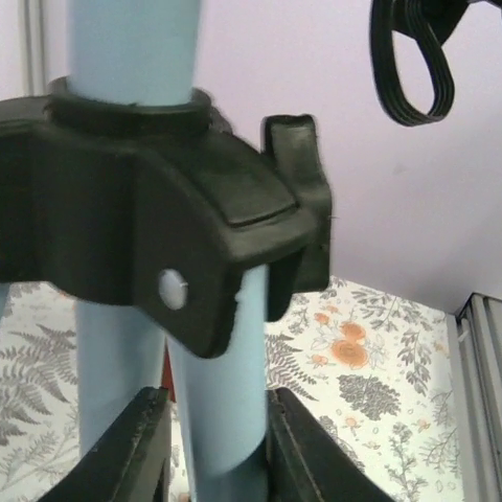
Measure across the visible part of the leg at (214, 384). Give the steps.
True size ≈ 1.7 cm
Endpoints: (176, 385), (265, 384)
Size in the image = sqrt((265 - 176)^2 + (385 - 384)^2) = 89 px
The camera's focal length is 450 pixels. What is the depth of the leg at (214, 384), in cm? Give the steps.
Distance = focal length * true size / size in the image = 450 * 1.7 / 89 = 8.6 cm
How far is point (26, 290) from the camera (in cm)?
51.4
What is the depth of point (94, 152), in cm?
7.9
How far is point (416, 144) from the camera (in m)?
0.578
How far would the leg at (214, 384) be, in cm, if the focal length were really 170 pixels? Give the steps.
Distance = focal length * true size / size in the image = 170 * 1.7 / 89 = 3.2 cm
